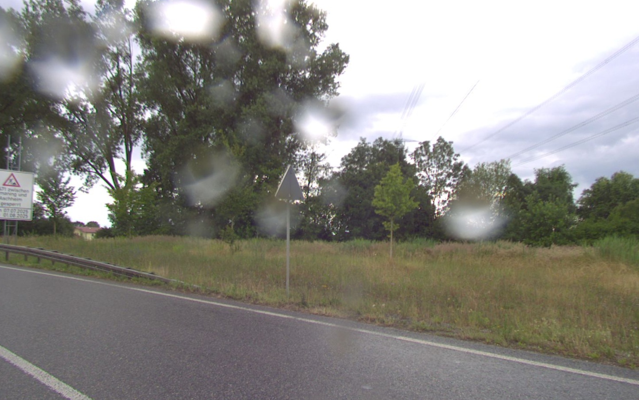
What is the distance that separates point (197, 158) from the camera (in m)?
53.6

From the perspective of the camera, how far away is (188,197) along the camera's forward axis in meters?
49.2

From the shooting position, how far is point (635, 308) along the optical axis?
9221 mm

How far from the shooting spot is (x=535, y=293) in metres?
11.6

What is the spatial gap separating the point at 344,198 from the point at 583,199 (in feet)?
84.1

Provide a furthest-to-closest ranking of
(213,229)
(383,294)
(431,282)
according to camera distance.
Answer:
(213,229) → (431,282) → (383,294)

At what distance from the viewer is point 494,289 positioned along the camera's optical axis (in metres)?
11.6

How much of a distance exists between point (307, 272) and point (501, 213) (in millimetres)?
28038

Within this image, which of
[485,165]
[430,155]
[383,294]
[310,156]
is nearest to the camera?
[383,294]

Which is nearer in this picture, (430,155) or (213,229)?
(430,155)

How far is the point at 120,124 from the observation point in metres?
57.9

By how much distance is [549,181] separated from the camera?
40.7 meters

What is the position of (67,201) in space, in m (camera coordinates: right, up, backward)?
(-19.94, -0.12, -34.65)

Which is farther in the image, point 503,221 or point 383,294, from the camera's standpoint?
point 503,221

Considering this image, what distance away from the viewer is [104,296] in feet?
31.3

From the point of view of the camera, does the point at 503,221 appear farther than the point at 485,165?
No

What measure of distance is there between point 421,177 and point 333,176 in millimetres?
11753

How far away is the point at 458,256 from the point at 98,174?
4991cm

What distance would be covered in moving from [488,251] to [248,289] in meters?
15.0

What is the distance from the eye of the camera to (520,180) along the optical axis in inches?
1533

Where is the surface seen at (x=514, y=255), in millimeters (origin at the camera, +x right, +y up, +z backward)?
(9487, -2619, -21494)

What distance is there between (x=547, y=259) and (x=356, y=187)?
2243 centimetres

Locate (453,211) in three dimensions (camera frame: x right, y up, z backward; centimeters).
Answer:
(1114, -92, -3676)
